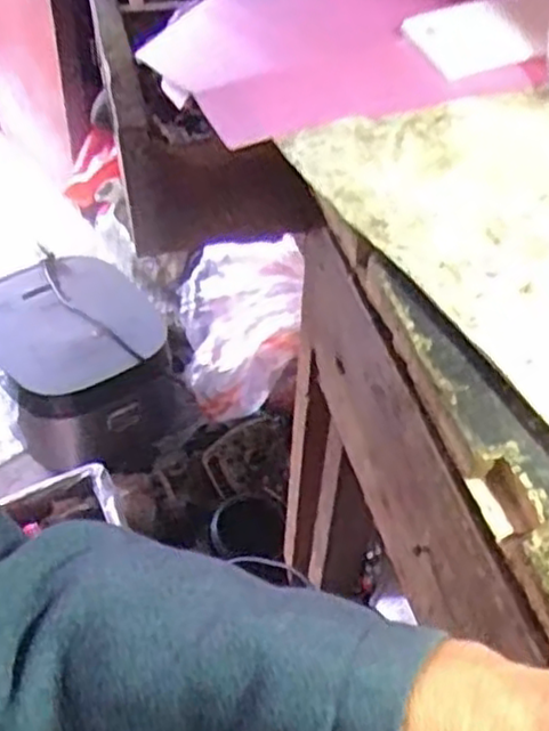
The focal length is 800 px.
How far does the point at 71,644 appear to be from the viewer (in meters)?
0.27

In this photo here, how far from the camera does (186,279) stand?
52.12 inches

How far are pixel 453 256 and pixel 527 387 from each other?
9.6 centimetres

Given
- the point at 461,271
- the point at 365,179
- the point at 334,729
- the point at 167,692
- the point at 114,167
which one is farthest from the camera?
the point at 114,167

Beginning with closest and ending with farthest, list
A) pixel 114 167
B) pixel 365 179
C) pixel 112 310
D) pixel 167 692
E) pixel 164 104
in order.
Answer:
pixel 167 692 < pixel 365 179 < pixel 164 104 < pixel 112 310 < pixel 114 167

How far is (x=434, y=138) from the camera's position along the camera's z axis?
492 millimetres

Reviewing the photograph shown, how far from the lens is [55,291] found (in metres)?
1.25

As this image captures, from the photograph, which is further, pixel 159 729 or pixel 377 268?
pixel 377 268

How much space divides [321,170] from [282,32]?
0.607 feet

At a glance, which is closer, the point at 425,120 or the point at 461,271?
the point at 461,271

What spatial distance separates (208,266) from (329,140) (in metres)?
0.83

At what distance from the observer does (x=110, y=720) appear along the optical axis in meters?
0.26

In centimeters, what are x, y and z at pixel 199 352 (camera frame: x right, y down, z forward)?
(-11.5, -1.9, 123.7)

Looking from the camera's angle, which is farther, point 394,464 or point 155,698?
point 394,464

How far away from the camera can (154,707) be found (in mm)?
251

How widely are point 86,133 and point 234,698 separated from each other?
1401 mm

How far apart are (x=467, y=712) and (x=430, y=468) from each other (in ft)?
0.72

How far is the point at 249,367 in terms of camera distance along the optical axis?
119.1 cm

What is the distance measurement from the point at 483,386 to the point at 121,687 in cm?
19.3

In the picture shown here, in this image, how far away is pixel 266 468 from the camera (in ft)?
4.10

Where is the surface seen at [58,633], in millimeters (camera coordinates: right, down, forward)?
(-74, 92, 270)

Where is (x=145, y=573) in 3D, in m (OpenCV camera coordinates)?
(-0.047, 0.075, 0.288)

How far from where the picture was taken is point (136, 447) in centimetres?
127.5
